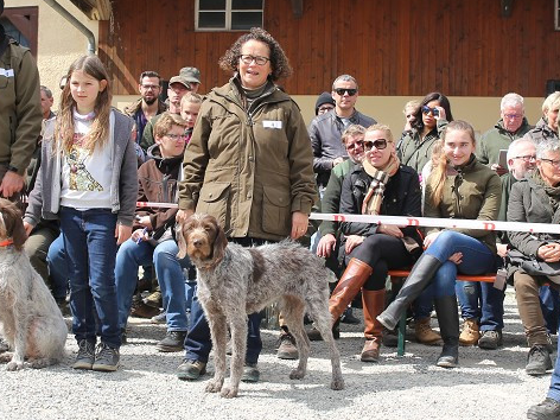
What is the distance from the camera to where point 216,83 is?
535 inches

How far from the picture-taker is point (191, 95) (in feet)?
26.5

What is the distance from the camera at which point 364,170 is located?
7.18 meters

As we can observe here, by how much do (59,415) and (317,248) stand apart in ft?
9.13

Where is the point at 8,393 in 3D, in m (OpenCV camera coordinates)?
(-1.53, 1.03, 5.28)

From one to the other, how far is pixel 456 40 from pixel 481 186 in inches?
244

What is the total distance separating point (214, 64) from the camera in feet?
44.5

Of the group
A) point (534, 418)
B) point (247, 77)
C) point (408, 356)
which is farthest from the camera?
point (408, 356)

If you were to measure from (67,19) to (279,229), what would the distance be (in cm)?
945

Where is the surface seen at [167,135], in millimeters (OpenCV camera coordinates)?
(-921, -611, 7586)

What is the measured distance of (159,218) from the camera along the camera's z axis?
7.49 metres

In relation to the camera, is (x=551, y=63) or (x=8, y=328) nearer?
(x=8, y=328)

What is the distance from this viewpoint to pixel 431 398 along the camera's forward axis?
216 inches

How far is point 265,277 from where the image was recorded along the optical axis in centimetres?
567

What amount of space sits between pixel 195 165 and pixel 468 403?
2.21 metres

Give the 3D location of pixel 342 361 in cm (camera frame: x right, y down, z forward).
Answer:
(45, 109, 674)

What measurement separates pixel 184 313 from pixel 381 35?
723cm

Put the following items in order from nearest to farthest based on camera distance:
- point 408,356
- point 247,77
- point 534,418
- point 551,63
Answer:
1. point 534,418
2. point 247,77
3. point 408,356
4. point 551,63

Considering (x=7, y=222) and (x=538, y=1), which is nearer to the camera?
(x=7, y=222)

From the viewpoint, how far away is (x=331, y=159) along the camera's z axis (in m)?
8.14

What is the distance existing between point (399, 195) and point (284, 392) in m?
2.16

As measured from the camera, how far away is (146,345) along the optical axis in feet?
23.2

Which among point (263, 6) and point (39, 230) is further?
point (263, 6)
